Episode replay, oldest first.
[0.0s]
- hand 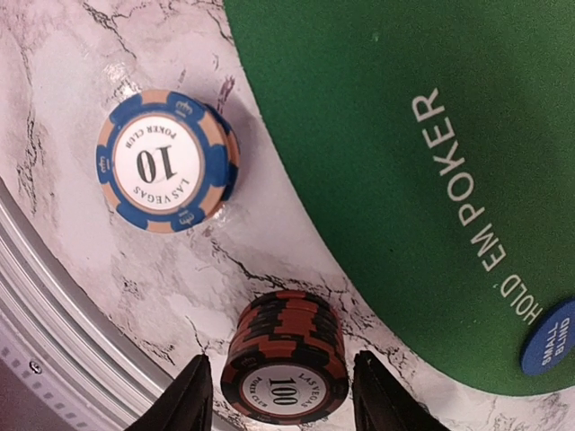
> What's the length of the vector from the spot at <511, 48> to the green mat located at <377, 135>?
6.0 cm
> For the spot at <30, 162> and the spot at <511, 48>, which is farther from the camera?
the spot at <30, 162>
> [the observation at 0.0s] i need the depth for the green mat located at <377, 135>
8.6 cm
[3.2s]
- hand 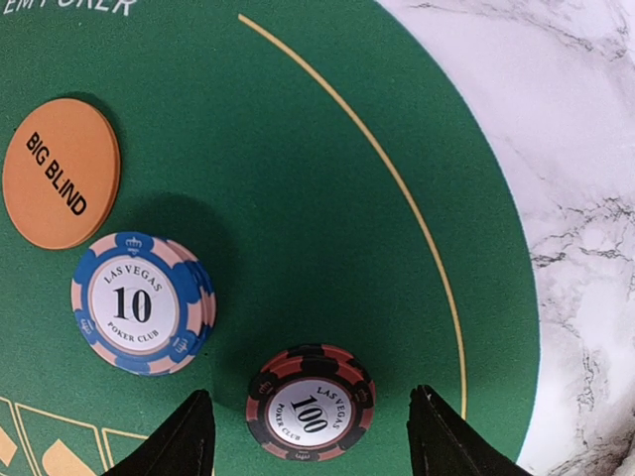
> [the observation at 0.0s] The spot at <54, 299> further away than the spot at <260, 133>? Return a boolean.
true
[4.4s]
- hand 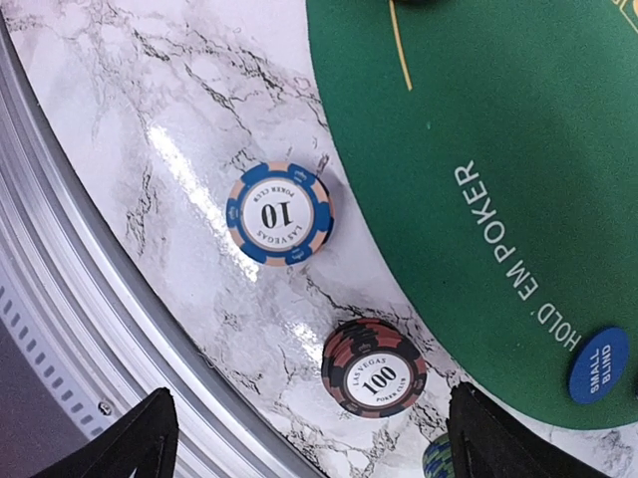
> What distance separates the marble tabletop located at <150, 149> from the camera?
14.5 cm
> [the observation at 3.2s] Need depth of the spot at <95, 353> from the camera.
9.5 cm
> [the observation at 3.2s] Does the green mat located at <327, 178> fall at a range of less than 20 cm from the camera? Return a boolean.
true
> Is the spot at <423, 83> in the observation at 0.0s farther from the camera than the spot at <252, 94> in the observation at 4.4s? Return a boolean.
false
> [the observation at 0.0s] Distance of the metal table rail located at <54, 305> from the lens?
12.0 cm
